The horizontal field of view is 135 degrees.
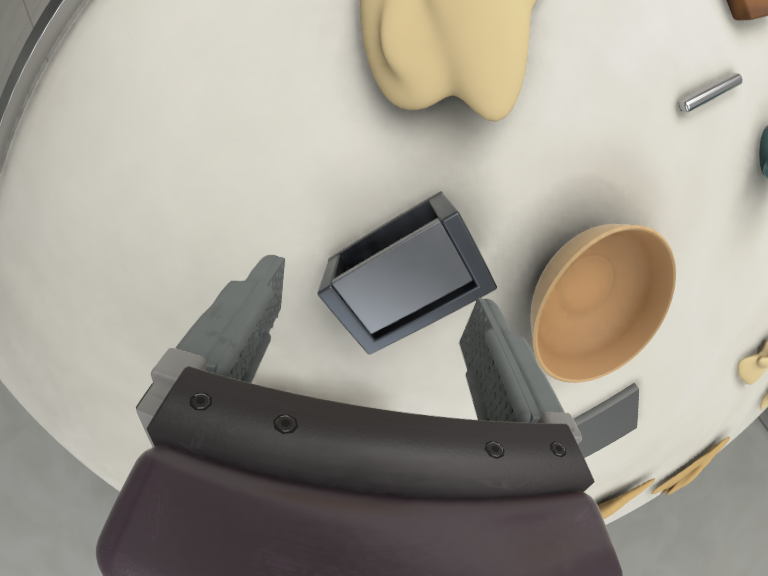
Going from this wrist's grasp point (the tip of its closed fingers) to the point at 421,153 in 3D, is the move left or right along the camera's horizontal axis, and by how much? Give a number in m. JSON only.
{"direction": "right", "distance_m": 0.029}

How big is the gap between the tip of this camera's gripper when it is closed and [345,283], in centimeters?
5.2

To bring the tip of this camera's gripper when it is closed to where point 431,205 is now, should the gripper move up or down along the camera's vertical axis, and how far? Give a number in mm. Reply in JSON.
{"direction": "up", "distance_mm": 63}

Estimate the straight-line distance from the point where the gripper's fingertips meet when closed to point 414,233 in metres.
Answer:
0.055

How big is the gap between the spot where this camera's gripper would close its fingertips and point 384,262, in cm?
4.6

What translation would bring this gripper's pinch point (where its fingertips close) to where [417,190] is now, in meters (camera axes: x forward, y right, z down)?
(0.071, 0.027, -0.076)

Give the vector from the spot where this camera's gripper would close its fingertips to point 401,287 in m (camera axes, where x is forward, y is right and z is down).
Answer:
(0.047, 0.014, -0.007)

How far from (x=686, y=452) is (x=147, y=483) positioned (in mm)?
1030

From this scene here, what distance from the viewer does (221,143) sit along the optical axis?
203 millimetres

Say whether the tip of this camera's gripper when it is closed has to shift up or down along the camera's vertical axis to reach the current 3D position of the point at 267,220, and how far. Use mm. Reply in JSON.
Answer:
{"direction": "up", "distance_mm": 58}

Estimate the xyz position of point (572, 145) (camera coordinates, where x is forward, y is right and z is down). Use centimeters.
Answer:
(20.5, 14.4, -10.9)

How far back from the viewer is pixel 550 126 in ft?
0.653

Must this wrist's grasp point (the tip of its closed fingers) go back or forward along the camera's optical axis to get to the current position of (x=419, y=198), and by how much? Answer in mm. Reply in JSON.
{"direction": "forward", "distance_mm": 74}

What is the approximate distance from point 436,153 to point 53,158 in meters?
0.368

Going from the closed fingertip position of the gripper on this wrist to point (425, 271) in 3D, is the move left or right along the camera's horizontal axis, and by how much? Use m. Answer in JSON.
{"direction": "right", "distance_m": 0.028}

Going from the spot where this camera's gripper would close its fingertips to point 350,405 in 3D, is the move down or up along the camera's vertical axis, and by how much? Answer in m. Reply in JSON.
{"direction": "down", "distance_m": 0.017}

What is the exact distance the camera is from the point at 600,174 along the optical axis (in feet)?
0.704

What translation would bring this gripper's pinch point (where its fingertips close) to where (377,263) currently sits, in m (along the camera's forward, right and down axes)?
(0.040, -0.001, -0.022)

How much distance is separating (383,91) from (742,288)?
1.805 feet

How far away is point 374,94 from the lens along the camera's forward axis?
0.192 meters
